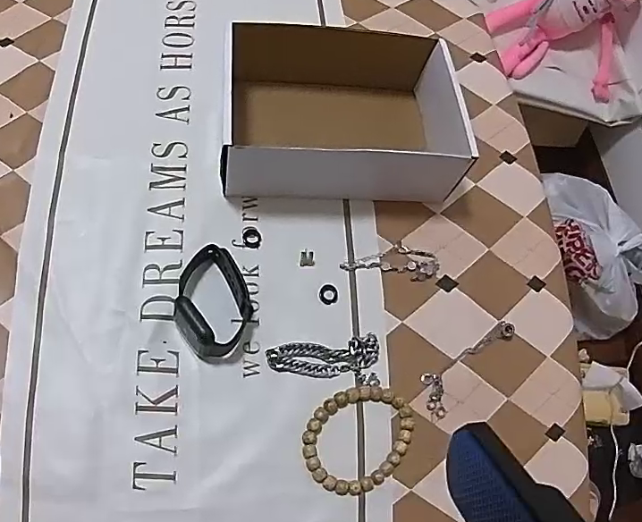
Query: How far into the scene is the spot at pixel <631, 505>, counting from the camera (mm)?
Result: Roughly 813 mm from the viewpoint.
Query: How far into the scene is the spot at pixel <378, 136>, counting from the camera (mm)?
Result: Roughly 460 mm from the viewpoint.
Query: How far into the scene is the spot at pixel <171, 442>, counting from the camera (mm)?
Result: Roughly 339 mm from the viewpoint.
Query: How far into the scene is the spot at pixel <587, 185>, counting from the camera (mm)?
Result: Roughly 909 mm from the viewpoint.
Query: How far into the scene is the spot at pixel <313, 172>, counting from the camera (mm)?
Result: Roughly 389 mm from the viewpoint.
Query: How far into the scene is the spot at pixel <484, 162>, counting from the camera (mm)?
Result: Roughly 476 mm from the viewpoint.
Query: What distance is the spot at pixel <63, 416> from the camera at (mm)?
Result: The depth is 329 mm.
